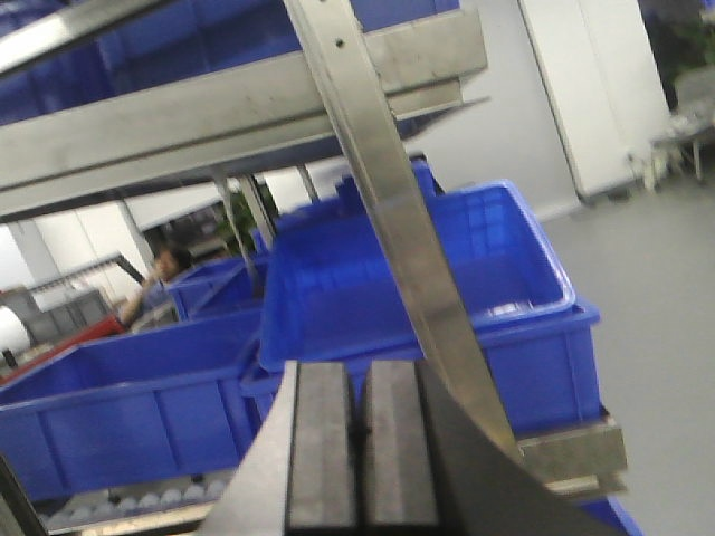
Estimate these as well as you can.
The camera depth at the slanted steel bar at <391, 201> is 59.0 centimeters.
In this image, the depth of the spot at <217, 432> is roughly 82.3 centimeters.
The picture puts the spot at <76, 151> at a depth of 64.6 centimeters.
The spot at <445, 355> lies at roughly 61.8 centimeters from the camera.
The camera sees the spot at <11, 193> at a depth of 67.7 centimeters.
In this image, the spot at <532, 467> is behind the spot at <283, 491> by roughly 59.6 centimeters.
